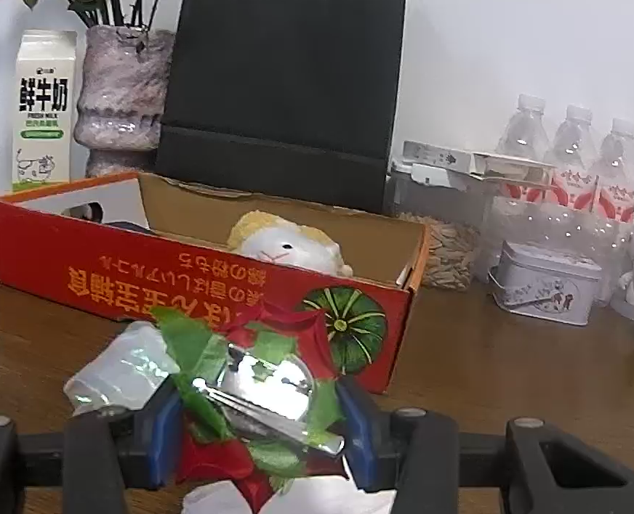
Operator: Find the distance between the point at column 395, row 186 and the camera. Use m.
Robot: 0.554
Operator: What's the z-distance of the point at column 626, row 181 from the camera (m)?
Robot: 0.556
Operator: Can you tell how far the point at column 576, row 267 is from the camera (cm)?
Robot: 50.6
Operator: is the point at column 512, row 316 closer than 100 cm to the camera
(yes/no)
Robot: Yes
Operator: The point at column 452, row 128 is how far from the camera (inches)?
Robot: 24.8
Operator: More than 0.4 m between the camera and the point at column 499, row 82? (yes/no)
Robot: Yes
